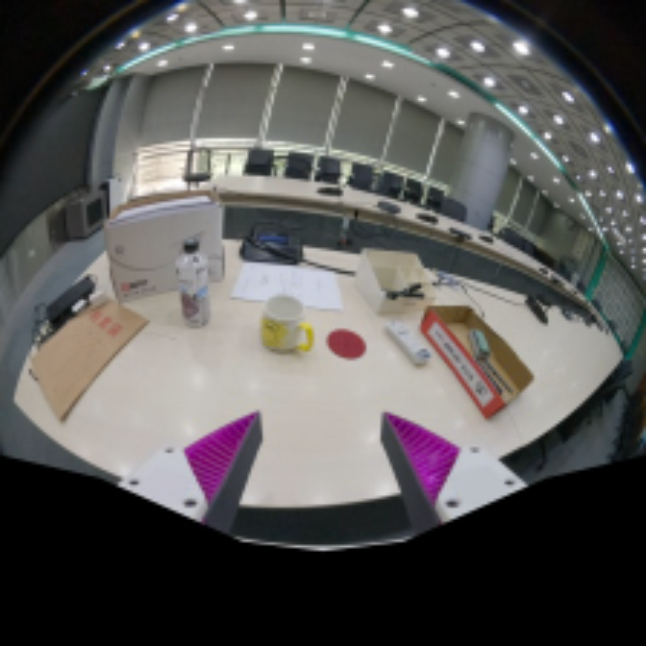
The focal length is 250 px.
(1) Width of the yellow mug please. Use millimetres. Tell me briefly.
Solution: Approximately 87 millimeters.
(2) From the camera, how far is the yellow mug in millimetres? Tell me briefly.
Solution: Estimated at 457 millimeters.
